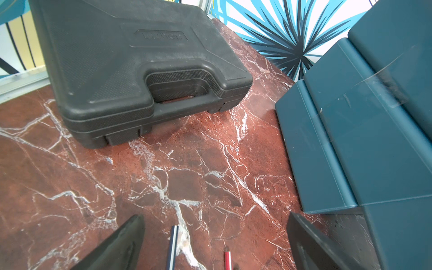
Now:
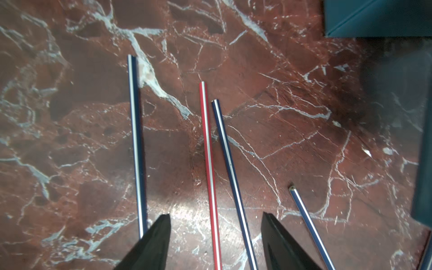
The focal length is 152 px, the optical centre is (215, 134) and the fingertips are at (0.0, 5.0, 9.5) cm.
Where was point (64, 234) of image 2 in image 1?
out of view
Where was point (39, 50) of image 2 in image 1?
[98, 216]
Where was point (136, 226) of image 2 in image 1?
out of view
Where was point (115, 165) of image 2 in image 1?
out of view
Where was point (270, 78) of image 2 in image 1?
[275, 245]
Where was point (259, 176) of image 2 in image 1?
out of view
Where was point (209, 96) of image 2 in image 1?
[232, 263]
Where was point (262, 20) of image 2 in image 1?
[264, 198]
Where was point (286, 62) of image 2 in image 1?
[283, 231]
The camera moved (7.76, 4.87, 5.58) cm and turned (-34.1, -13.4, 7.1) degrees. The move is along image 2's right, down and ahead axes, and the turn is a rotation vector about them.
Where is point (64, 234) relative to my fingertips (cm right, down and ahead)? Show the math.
Match in image 1: out of view, so can't triangulate
Estimated depth ≈ 13.0 cm
Right of the camera ≈ -13.1 cm
Down from the camera ≈ 8.1 cm
From the fingertips = (right, down, depth) − fingertips = (-13.1, 8.1, 13.0) − (0.0, 5.0, 9.5) = (-13.1, 3.1, 3.5) cm
Between the fingers? no
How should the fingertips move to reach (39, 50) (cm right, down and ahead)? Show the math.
Match in image 1: (98, 216)
Lens distortion: small
With the camera's turn undone = (98, 216) rotated by (34.1, 13.4, -7.1) degrees = (160, 124)
Shift in x = 160 − 39 = 121 px
Pixels from centre = 160 − 215 = -55 px
Depth = (focal length × move right − pixels from centre × move ahead) ÷ shift = (152 × 7.76 − (-55) × 5.58) ÷ 121 = (1179.52 − (-306.9)) ÷ 121 = 1486.42 ÷ 121 = 12.3 cm
Right of the camera ≈ -14.3 cm
Down from the camera ≈ -6.4 cm
From the fingertips = (right, down, depth) − fingertips = (-14.3, -6.4, 12.3) − (0.0, 5.0, 9.5) = (-14.3, -11.4, 2.8) cm
Between the fingers? no
